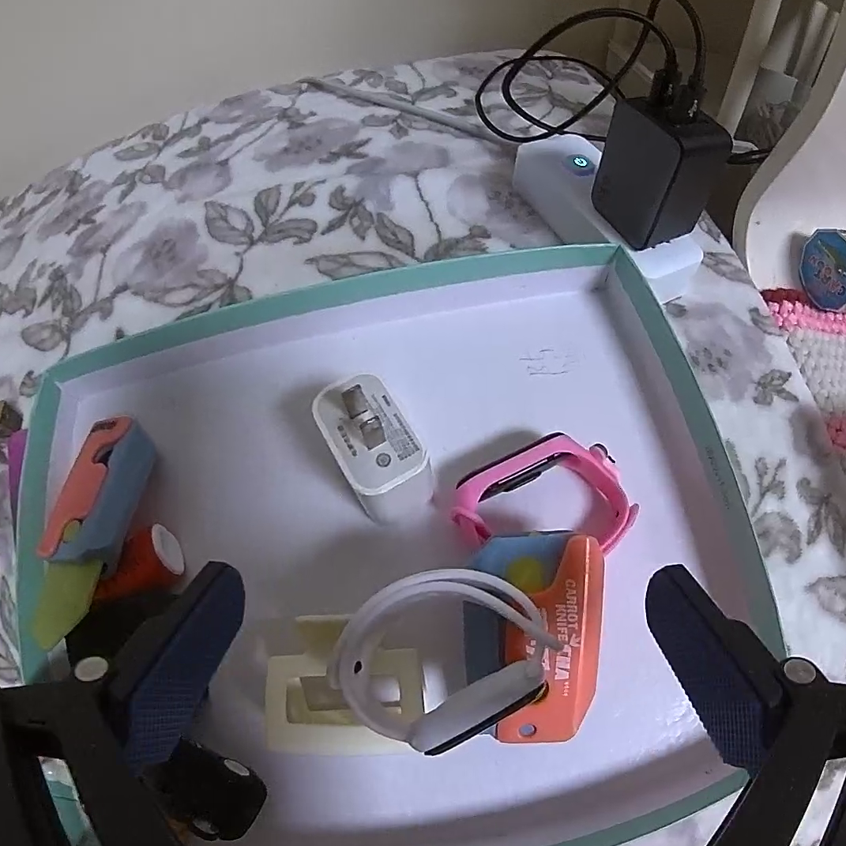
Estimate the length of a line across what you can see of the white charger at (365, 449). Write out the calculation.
Real size ≈ 2.6 cm
Opposite edges: (338, 465), (410, 424)
Size in the image = √((410 - 338)² + (465 - 424)²) = 83 px
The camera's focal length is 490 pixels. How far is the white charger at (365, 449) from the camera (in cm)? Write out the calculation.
Depth = focal length · real size / size in the image = 490 · 2.6 / 83 = 15.3 cm
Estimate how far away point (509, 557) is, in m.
0.141
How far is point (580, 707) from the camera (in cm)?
13.2
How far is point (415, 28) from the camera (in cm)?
35.1
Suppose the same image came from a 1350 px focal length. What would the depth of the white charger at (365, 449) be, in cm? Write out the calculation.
Depth = focal length · real size / size in the image = 1350 · 2.6 / 83 = 42.3 cm
